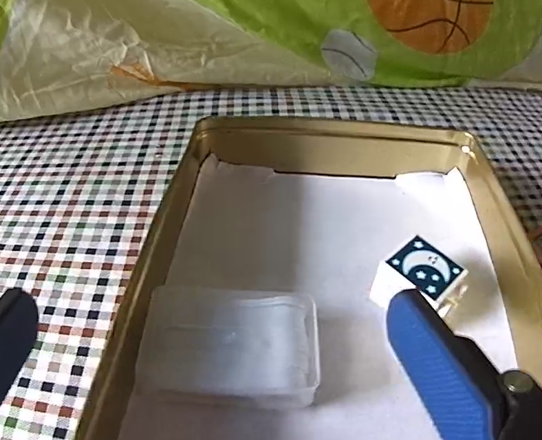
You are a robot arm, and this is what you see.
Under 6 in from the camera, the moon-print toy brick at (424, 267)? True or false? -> False.
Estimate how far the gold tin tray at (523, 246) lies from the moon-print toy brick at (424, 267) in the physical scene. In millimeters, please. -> Roughly 60 mm.
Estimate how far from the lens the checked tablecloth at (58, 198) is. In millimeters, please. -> Roughly 287 mm.
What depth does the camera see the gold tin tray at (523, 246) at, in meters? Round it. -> Roughly 0.20 m.
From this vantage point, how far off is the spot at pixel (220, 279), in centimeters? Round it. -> Roughly 23 cm.
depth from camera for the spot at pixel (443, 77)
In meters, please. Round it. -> Roughly 0.41 m.
